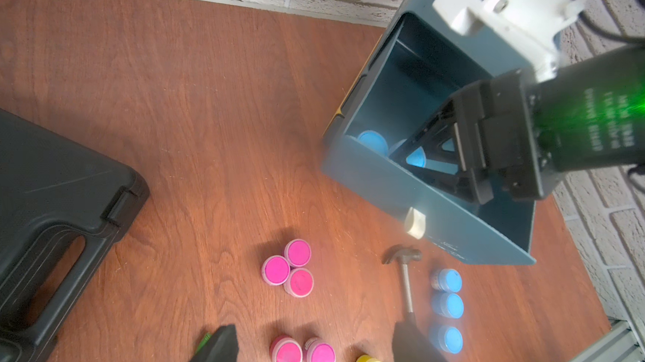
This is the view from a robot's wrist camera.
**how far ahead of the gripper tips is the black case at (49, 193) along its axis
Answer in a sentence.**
The fingertips would come level with the black case at (49, 193) after a forward move of 14.2 cm.

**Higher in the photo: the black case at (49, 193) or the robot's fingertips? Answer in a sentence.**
The black case at (49, 193) is higher in the photo.

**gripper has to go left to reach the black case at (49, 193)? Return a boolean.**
true

